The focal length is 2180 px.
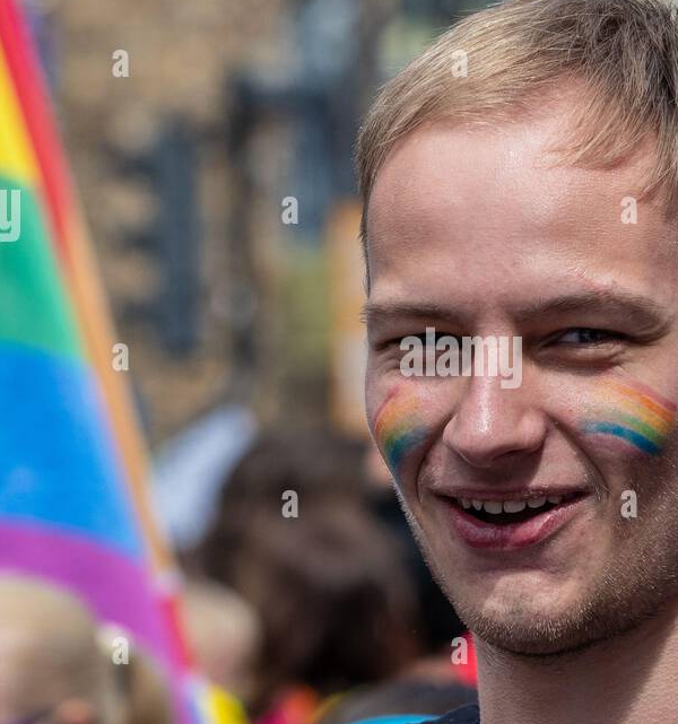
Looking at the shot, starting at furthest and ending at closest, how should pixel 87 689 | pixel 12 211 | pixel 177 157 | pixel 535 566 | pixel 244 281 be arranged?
pixel 244 281 > pixel 177 157 > pixel 12 211 > pixel 87 689 > pixel 535 566

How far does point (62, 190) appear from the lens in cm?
378

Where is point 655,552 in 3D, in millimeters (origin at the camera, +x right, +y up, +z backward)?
(204, -123, -1398)

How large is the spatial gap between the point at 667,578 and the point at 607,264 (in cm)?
21

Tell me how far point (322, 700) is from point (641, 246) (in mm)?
2788

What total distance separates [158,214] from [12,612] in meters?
7.99

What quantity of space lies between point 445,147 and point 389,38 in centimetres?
1111

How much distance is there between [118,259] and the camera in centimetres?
1611

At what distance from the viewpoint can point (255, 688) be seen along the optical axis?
13.8 ft

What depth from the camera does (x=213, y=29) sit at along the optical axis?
15733 mm

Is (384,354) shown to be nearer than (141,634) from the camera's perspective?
Yes

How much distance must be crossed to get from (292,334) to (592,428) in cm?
1346

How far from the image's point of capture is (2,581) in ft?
10.1

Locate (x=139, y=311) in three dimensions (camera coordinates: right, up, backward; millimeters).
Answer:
(-1255, 320, -13876)

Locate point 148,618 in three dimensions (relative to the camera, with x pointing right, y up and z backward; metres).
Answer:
(-0.30, -0.41, -3.47)

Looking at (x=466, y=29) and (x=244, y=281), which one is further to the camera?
(x=244, y=281)

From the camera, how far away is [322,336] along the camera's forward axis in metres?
14.5

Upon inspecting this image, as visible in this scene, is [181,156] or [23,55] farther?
[181,156]

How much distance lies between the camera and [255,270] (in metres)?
15.6

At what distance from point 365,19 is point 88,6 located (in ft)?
12.7

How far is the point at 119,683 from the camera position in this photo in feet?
10.3

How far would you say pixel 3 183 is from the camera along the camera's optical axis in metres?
3.64

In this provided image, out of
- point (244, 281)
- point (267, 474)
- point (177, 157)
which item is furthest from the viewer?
point (244, 281)
